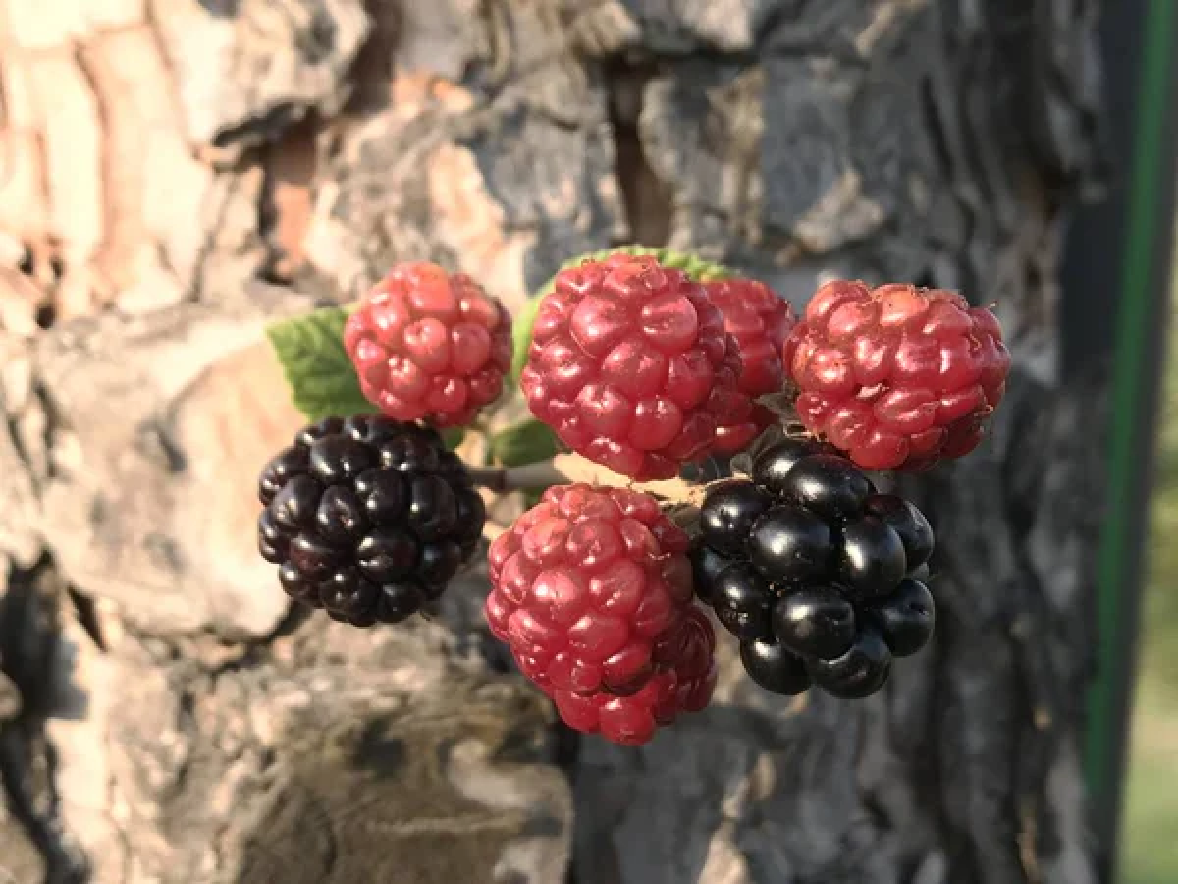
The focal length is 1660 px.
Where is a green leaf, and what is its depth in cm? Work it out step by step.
Location: (662, 258)
Edge pixels: (511, 329), (721, 264)
Size in pixels = sqrt((721 - 511)^2 + (329 - 264)^2) = 220 px
Actual size: about 1.8 cm
Depth = focal length * actual size / size in pixels = 1660 * 1.8 / 220 = 13.6 cm
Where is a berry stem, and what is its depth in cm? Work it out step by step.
Location: (578, 474)
Edge pixels: (468, 470), (703, 490)
Size in pixels = sqrt((703 - 468)^2 + (490 - 470)^2) = 236 px
Actual size: about 1.9 cm
Depth = focal length * actual size / size in pixels = 1660 * 1.9 / 236 = 13.4 cm
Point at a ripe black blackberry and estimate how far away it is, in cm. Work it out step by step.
Location: (815, 572)
Edge pixels: (747, 478), (888, 674)
Size in pixels = sqrt((888 - 747)^2 + (674 - 478)^2) = 241 px
Actual size: about 1.5 cm
Depth = focal length * actual size / size in pixels = 1660 * 1.5 / 241 = 10.3 cm
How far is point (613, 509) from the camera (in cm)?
10.6
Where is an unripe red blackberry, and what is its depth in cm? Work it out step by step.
Location: (635, 368)
Edge pixels: (552, 291), (725, 450)
Size in pixels = sqrt((725 - 552)^2 + (450 - 291)^2) = 235 px
Actual size: about 1.5 cm
Depth = focal length * actual size / size in pixels = 1660 * 1.5 / 235 = 10.6 cm
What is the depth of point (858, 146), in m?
0.169
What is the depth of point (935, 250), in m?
0.180
